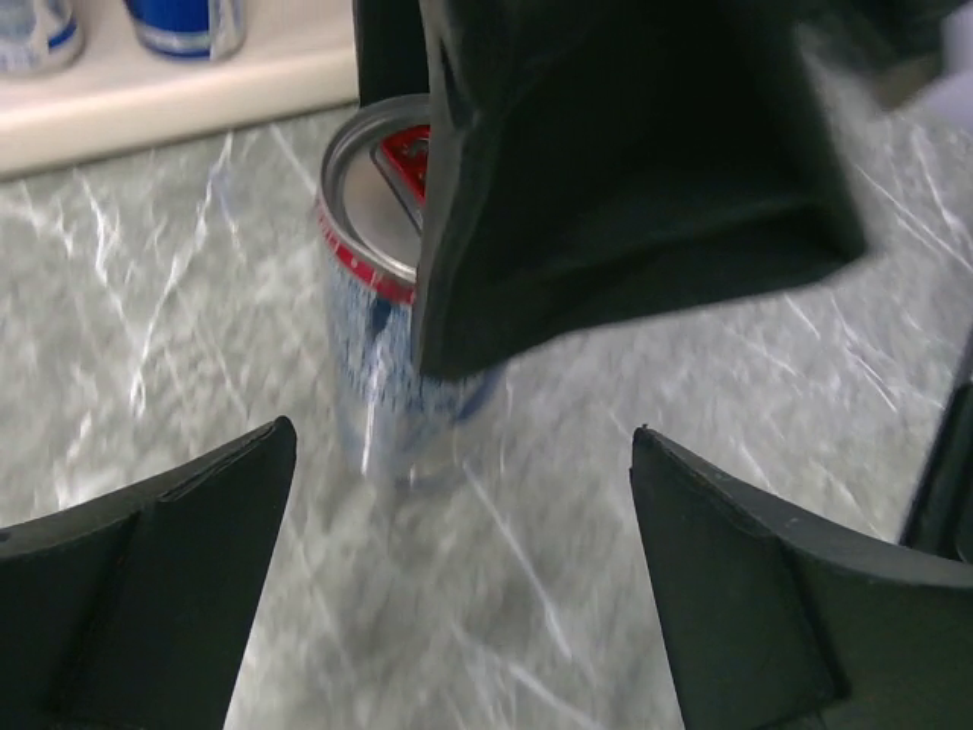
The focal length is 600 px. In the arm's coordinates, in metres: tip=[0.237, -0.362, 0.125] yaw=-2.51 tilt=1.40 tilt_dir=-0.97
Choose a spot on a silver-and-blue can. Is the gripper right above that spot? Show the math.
Silver-and-blue can: at (177, 29)
Going straight down, the gripper lands at: (460, 439)
Error right in the image ≈ -0.138 m
Error up in the image ≈ 0.220 m
Image right, in the arm's axes = (cos(yaw), sin(yaw)) = (cos(-2.51), sin(-2.51)) = (-0.807, -0.590)
Image up, in the arm's axes = (-sin(yaw), cos(yaw)) = (0.590, -0.807)
Move = error right · image right + error up · image up = -0.138 · (-0.807, -0.590) + 0.220 · (0.590, -0.807) = (0.241, -0.096) m
Target = tip + move = (0.237, -0.362) + (0.241, -0.096) = (0.478, -0.458) m
Distance to move = √(0.241² + (-0.096)²) = 0.259 m
Lined up (within 0.02 m)? 0.259 ≥ 0.02, so no
